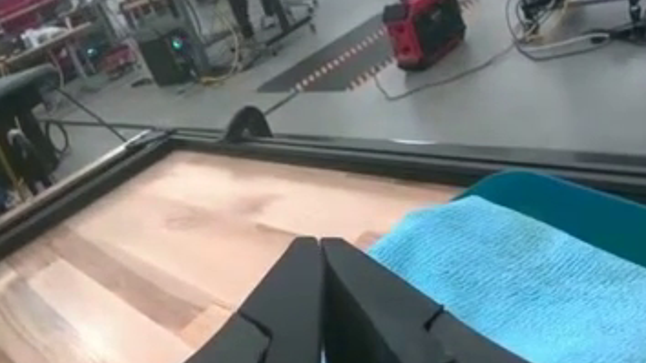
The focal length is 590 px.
Compare the depth of the light blue towel at pixel <588, 290> and pixel <245, 82>. Which is farther?
A) the light blue towel at pixel <588, 290> B) pixel <245, 82>
B) pixel <245, 82>
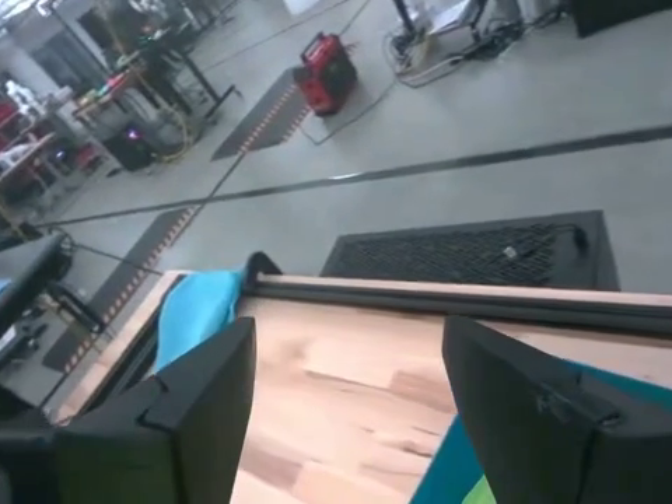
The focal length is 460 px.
Compare the depth of the blue towel at pixel <198, 311> and pixel <157, 101>. Which is farther?
A) pixel <157, 101> B) the blue towel at pixel <198, 311>
A) pixel <157, 101>
